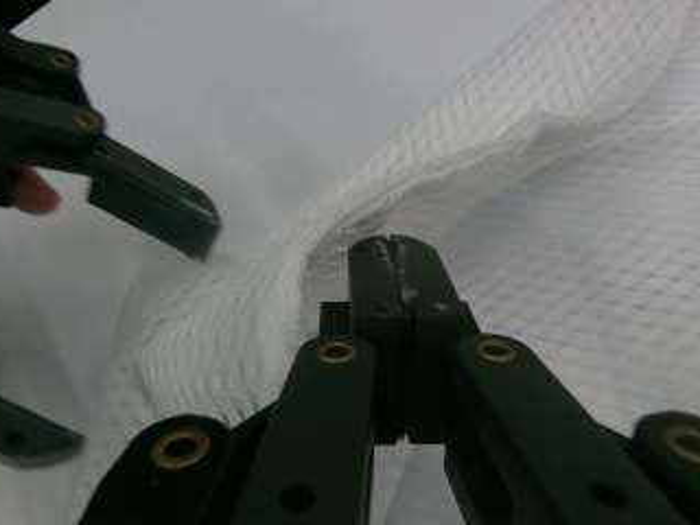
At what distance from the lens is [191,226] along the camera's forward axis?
5.98 inches

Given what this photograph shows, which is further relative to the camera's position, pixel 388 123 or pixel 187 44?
pixel 187 44

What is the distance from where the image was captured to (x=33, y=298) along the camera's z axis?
0.793 feet

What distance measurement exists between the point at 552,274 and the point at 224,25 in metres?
0.258

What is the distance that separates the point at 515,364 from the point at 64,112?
5.52 inches

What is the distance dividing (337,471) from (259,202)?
187 mm

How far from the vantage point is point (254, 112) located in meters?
0.257

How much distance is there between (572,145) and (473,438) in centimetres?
15.6

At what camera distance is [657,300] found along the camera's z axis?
6.14 inches

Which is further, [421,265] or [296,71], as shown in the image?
[296,71]

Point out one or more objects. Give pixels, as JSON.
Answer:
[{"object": "mesh", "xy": [467, 165]}]

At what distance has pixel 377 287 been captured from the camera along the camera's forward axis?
0.089 metres

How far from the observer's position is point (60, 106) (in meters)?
0.140

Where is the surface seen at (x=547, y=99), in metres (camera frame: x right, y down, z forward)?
(0.083, -0.068, 0.196)

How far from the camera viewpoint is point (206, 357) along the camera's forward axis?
0.603 ft

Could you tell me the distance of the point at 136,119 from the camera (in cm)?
28.5

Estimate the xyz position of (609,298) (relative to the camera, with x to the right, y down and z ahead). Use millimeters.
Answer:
(89, 12, 161)

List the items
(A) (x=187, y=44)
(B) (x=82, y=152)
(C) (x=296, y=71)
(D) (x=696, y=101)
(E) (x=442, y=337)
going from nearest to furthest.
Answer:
(E) (x=442, y=337) → (B) (x=82, y=152) → (D) (x=696, y=101) → (C) (x=296, y=71) → (A) (x=187, y=44)
